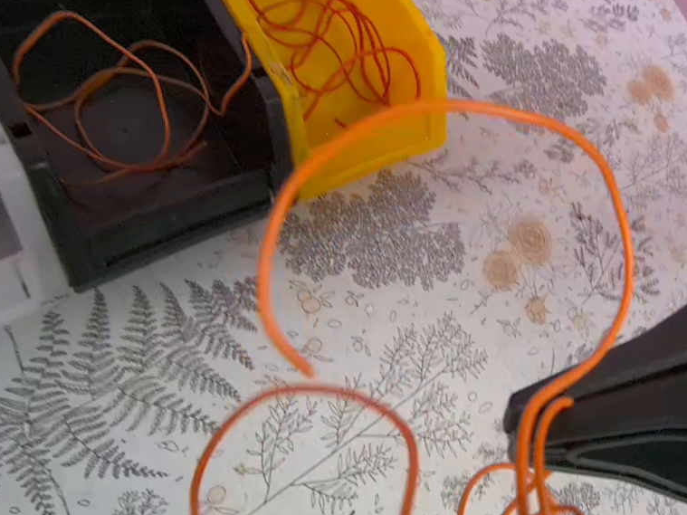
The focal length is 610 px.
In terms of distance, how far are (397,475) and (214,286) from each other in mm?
151

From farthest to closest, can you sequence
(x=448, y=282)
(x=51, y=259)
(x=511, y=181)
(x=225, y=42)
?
(x=511, y=181)
(x=448, y=282)
(x=225, y=42)
(x=51, y=259)

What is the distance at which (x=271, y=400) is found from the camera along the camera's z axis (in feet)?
1.250

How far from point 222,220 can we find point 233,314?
53mm

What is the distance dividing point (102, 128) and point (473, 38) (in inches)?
11.89

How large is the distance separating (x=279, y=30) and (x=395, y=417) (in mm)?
277

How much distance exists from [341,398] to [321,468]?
38mm

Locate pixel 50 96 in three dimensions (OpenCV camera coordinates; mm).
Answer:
(-163, -92, 417)

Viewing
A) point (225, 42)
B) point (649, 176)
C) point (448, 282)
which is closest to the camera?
point (225, 42)

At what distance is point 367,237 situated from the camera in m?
0.434

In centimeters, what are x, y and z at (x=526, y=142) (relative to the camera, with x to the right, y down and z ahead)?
(15.8, -9.2, 50.4)

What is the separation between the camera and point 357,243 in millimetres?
431

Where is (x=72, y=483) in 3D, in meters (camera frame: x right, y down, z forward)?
(-0.119, 0.098, 0.349)

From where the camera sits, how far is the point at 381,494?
0.374 metres

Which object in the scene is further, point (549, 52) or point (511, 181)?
point (549, 52)

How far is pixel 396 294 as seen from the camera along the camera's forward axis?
422mm

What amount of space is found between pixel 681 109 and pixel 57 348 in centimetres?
57.3

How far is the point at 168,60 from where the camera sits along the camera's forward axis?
1.462ft

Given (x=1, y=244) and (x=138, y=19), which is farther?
(x=138, y=19)

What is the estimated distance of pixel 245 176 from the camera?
379 millimetres

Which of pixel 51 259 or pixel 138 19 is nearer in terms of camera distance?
pixel 51 259

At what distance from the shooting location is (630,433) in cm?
12.5

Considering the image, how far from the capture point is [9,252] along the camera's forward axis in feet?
1.219
